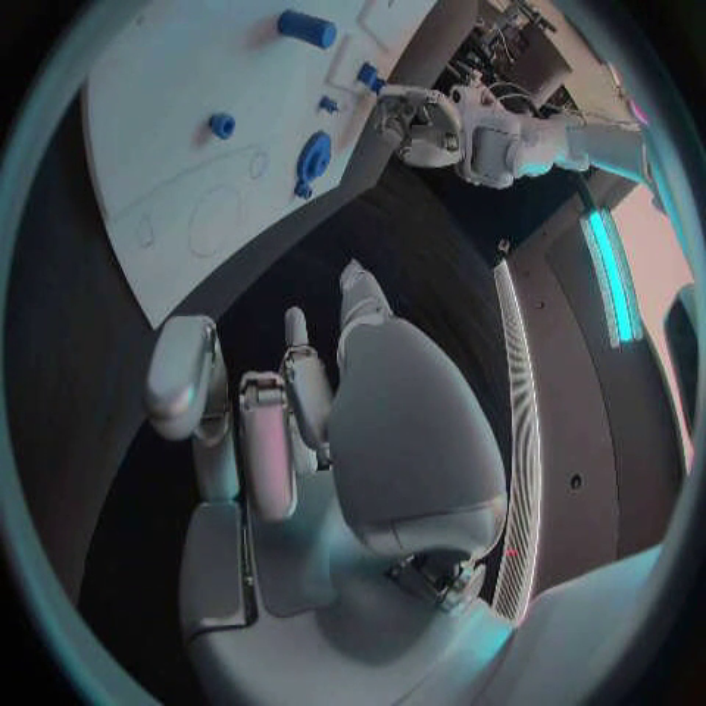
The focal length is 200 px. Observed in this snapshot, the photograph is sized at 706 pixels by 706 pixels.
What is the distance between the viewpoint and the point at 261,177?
6.49 inches

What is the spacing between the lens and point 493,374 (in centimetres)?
129.9

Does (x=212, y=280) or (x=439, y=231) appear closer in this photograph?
(x=212, y=280)

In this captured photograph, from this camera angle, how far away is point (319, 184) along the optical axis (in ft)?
0.966

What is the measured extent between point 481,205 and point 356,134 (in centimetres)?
275.3

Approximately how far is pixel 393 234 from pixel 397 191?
2.255 feet

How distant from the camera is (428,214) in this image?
1.792 metres

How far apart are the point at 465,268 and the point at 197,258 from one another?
2.136 metres

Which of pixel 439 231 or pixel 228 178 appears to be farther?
pixel 439 231

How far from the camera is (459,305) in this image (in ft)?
4.567

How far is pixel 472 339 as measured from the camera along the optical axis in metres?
1.316

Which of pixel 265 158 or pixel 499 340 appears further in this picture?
pixel 499 340

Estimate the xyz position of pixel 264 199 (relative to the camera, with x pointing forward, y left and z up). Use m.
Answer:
(0.194, 0.097, 0.143)

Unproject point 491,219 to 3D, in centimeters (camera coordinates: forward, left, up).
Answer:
(200.1, -192.3, 140.6)

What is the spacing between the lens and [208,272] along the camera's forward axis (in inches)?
7.04

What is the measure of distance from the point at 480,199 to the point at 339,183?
8.969 ft

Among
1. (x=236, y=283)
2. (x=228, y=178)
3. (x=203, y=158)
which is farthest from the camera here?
(x=236, y=283)

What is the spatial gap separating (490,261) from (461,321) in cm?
158.7

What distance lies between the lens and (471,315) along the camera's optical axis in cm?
142.7

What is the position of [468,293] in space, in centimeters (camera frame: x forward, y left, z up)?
(154.0, -107.4, 41.6)

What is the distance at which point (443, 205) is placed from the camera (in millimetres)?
2151

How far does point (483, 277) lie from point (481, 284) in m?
0.192

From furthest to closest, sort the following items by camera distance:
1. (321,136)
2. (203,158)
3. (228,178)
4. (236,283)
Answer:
(236,283)
(321,136)
(228,178)
(203,158)
